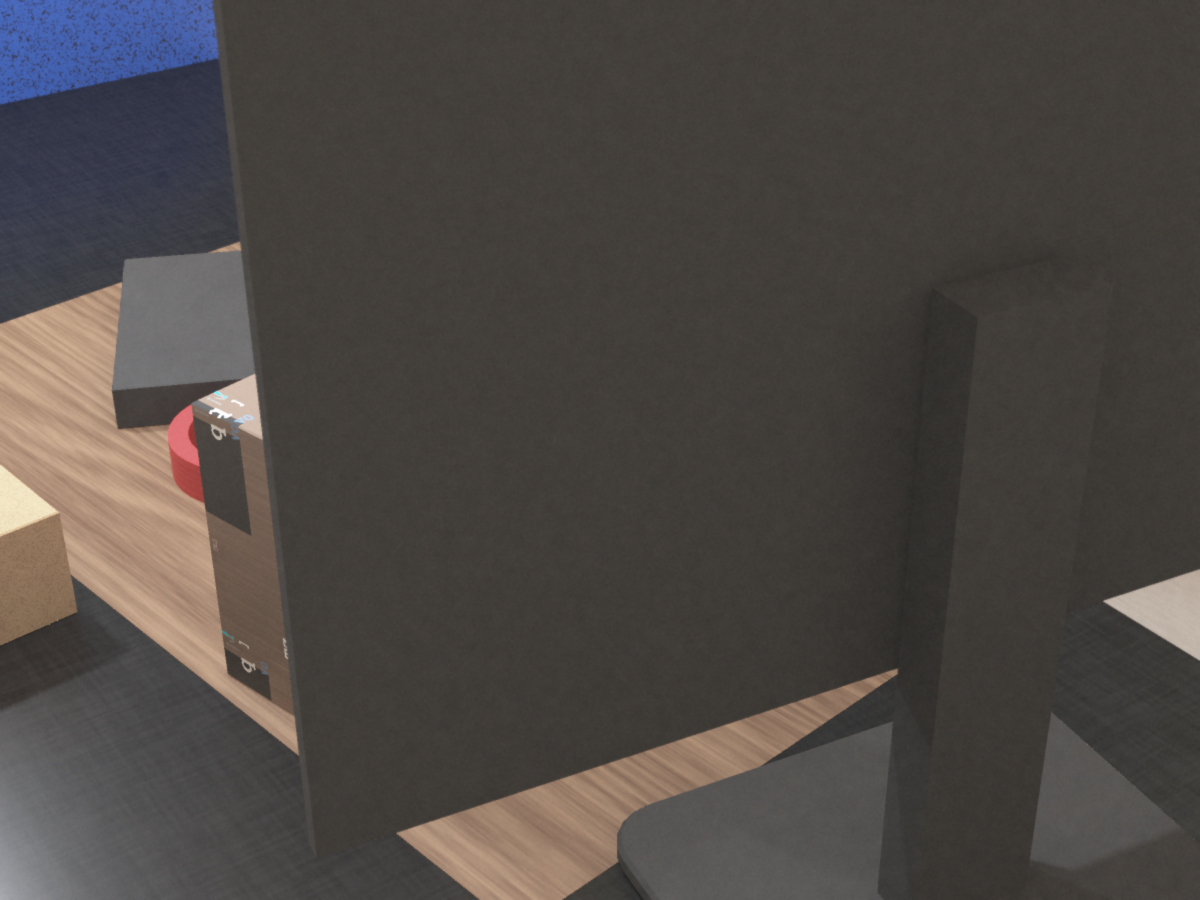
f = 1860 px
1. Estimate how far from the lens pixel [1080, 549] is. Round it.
0.72 metres
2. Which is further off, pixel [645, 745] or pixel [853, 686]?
pixel [853, 686]
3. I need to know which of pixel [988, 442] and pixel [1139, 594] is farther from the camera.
pixel [1139, 594]
